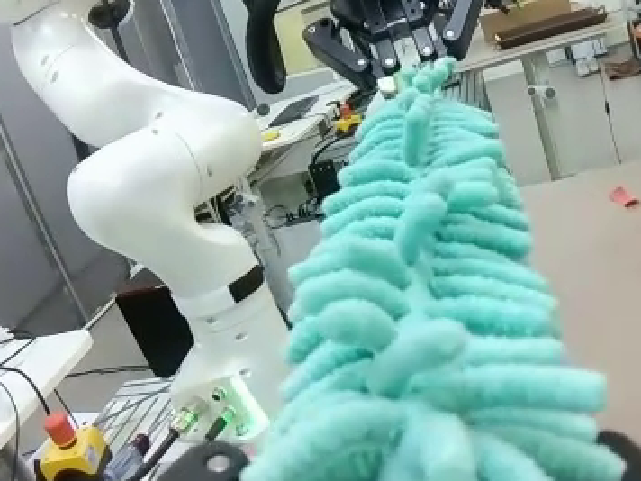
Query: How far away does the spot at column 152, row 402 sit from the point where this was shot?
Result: About 954 mm.
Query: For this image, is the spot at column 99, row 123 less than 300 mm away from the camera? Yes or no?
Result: No.
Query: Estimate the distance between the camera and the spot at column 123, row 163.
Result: About 673 mm.
